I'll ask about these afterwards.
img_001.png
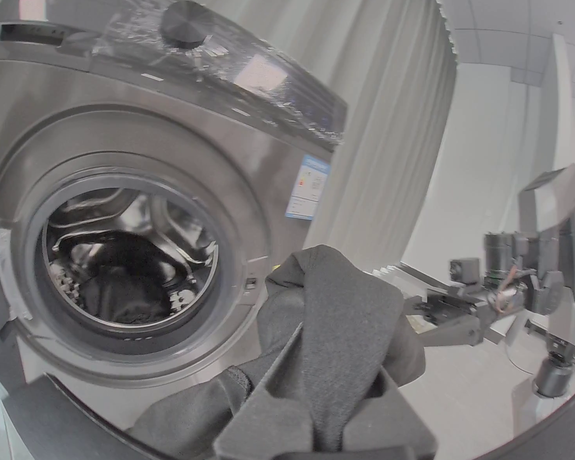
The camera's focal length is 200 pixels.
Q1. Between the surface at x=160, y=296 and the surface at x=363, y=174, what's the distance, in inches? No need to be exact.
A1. 44

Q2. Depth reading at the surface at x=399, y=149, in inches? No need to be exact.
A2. 49

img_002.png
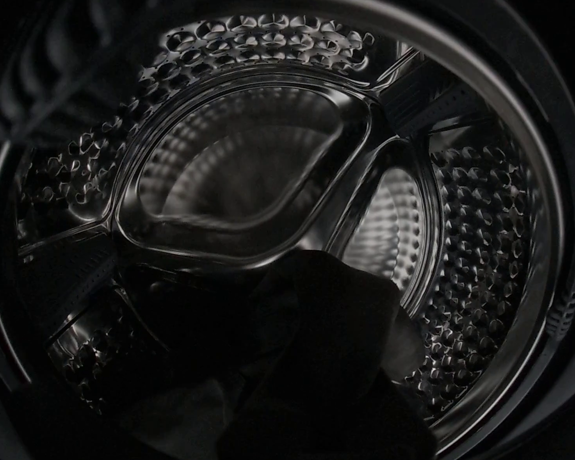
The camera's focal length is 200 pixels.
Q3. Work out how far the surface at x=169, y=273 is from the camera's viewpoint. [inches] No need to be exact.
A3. 10

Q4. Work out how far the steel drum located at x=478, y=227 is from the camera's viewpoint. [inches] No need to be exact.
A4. 8

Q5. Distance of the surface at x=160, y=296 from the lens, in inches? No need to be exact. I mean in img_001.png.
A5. 19

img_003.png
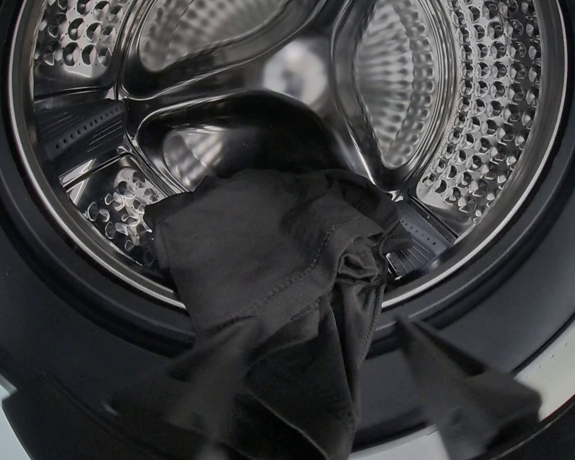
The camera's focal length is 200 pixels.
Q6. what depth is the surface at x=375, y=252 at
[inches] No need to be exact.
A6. 5

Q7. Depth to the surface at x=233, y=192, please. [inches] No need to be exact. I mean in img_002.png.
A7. 10

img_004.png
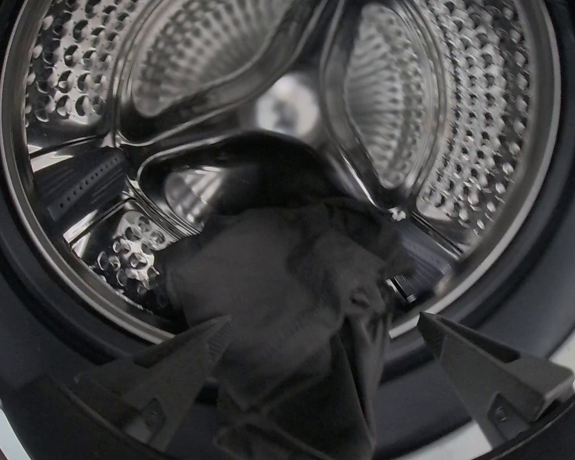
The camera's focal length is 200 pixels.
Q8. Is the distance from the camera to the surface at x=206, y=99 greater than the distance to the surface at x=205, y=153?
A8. no

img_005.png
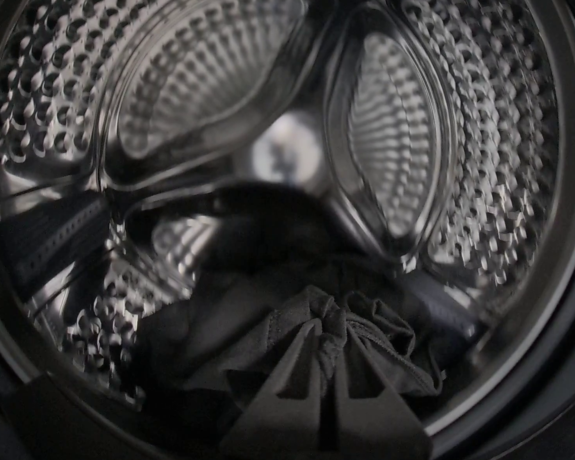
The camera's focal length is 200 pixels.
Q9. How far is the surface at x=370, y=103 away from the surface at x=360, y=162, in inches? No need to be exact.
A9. 3

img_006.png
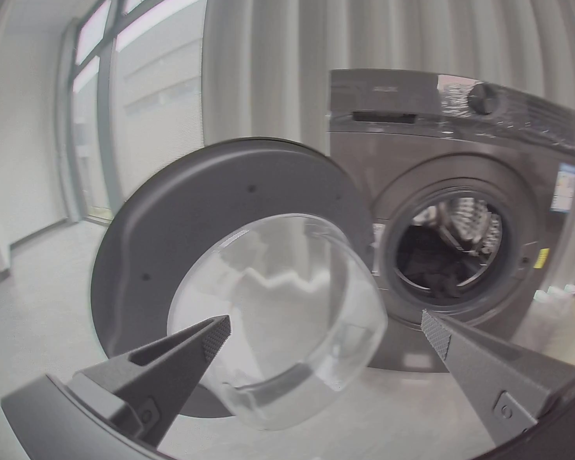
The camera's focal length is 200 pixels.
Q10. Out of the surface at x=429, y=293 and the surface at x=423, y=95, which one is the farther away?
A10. surface at x=429, y=293

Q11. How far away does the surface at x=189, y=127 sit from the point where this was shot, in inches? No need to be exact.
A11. 36

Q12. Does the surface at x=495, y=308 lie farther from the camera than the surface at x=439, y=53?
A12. no

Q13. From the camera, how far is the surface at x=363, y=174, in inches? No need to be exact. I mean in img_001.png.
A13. 44

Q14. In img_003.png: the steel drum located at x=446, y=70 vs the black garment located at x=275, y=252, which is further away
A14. steel drum

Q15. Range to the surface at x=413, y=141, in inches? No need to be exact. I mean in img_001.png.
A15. 53

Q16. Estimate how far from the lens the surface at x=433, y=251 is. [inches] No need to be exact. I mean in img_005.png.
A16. 10

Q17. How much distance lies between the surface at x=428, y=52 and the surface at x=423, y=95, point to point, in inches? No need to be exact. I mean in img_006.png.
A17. 24

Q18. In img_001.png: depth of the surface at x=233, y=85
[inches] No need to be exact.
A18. 8

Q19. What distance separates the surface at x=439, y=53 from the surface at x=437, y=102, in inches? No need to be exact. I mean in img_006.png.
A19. 23

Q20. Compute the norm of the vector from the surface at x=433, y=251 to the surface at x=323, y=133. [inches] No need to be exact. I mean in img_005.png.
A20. 9

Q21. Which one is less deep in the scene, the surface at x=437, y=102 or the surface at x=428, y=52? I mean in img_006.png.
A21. surface at x=437, y=102

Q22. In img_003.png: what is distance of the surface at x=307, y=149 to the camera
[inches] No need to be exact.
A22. 10

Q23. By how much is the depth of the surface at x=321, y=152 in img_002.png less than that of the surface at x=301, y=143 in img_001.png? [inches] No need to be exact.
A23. 2

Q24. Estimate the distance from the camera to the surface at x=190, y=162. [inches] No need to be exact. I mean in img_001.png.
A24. 9

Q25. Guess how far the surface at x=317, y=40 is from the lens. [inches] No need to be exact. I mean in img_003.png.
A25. 7

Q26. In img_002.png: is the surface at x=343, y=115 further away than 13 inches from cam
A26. no

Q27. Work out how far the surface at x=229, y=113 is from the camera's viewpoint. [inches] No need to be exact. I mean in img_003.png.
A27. 9

